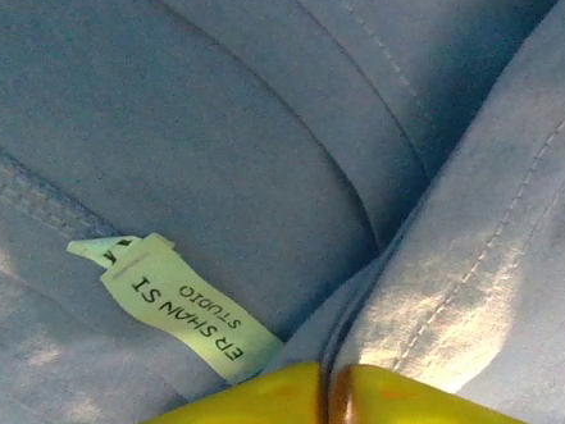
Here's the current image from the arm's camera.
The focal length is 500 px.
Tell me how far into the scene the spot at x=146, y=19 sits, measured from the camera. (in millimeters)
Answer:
about 91 mm
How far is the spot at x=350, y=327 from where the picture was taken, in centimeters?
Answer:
about 9.2 cm
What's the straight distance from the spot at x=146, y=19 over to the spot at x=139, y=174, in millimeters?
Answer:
about 29 mm
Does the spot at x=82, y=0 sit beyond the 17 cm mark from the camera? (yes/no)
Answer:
no
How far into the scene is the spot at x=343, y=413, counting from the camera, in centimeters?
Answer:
about 8.9 cm
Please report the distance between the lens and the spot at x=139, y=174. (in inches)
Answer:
about 3.9 in
